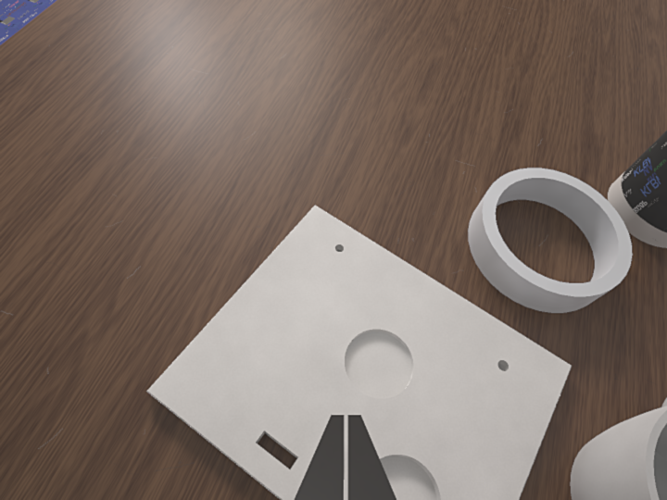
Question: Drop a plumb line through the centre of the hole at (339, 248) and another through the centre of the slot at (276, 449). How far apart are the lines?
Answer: 11.5 cm

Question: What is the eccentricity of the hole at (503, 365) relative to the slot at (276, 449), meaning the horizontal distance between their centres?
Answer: 12.6 cm

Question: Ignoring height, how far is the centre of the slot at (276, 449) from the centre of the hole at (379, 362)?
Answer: 6.6 cm

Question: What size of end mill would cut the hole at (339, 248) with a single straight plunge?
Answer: 0.5 cm

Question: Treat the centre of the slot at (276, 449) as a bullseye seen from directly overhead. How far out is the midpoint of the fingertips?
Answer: 2.1 cm

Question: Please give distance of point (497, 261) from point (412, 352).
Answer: 7.5 cm

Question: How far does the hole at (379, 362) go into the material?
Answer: 0.4 cm

